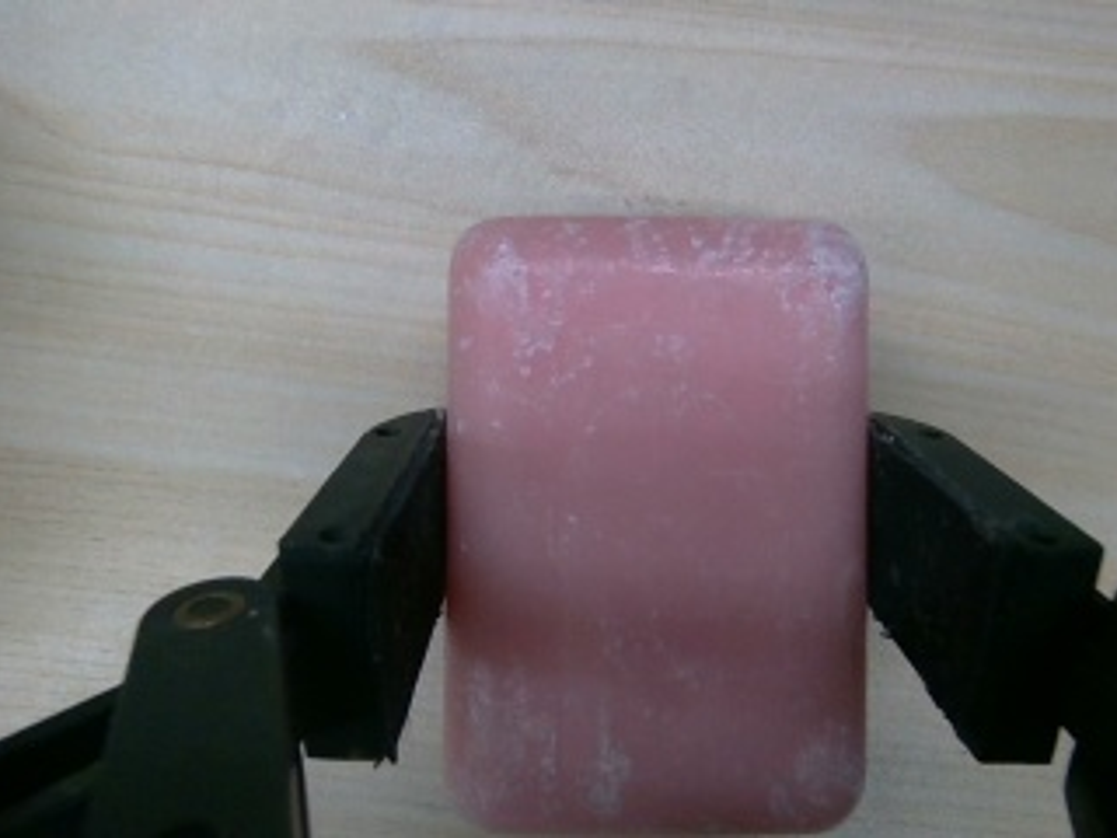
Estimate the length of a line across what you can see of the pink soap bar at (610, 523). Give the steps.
True size ≈ 4.5 cm
Edge pixels: (452, 523), (863, 523)
Size in the image = 863 − 452 = 411 px
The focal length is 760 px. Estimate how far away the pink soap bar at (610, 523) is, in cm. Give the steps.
Distance = focal length × true size ÷ size in the image = 760 × 4.5 ÷ 411 = 8.3 cm
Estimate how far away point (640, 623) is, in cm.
8.0
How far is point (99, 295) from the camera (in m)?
0.121
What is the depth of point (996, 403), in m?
0.120
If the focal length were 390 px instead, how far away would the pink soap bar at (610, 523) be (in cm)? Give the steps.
Distance = focal length × true size ÷ size in the image = 390 × 4.5 ÷ 411 = 4.3 cm
